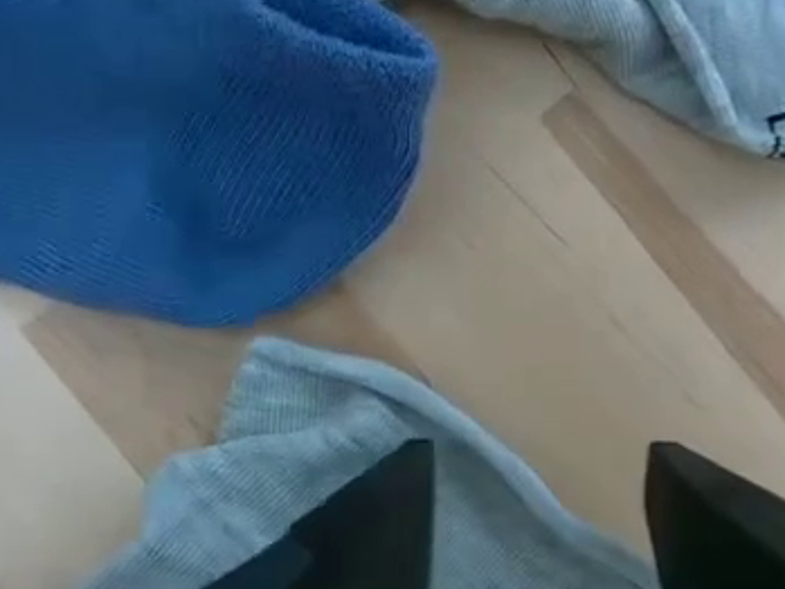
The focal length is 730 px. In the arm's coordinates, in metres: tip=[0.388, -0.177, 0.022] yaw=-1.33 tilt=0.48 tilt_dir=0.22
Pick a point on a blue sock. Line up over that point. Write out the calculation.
Blue sock: at (88, 136)
Where the gripper would land: (539, 469)
Gap right in the image ≈ -0.063 m
Gap up in the image ≈ 0.045 m
Image right, in the arm's axes = (cos(yaw), sin(yaw)) = (cos(-1.33), sin(-1.33)) = (0.238, -0.971)
Image up, in the arm's axes = (-sin(yaw), cos(yaw)) = (0.971, 0.238)
Move = gap right * image right + gap up * image up = -0.063 * (0.238, -0.971) + 0.045 * (0.971, 0.238) = (0.029, 0.072) m
Goal = tip + move = (0.388, -0.177) + (0.029, 0.072) = (0.417, -0.105) m
Length of the move = sqrt(0.029^2 + 0.072^2) = 0.078 m
Lined up before moving (within 0.02 m)? 0.078 >= 0.02, so no
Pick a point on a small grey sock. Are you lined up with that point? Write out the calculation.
Small grey sock: at (493, 574)
Where the gripper would land: (539, 469)
Gap right in the image ≈ -0.007 m
Gap up in the image ≈ -0.017 m
Image right, in the arm's axes = (cos(yaw), sin(yaw)) = (cos(-1.33), sin(-1.33)) = (0.238, -0.971)
Image up, in the arm's axes = (-sin(yaw), cos(yaw)) = (0.971, 0.238)
Move = gap right * image right + gap up * image up = -0.007 * (0.238, -0.971) + (-0.017) * (0.971, 0.238) = (-0.018, 0.003) m
Goal = tip + move = (0.388, -0.177) + (-0.018, 0.003) = (0.370, -0.174) m
Length of the move = sqrt((-0.018)^2 + 0.003^2) = 0.018 m
Lined up (within 0.02 m)? 0.018 < 0.02, so yes
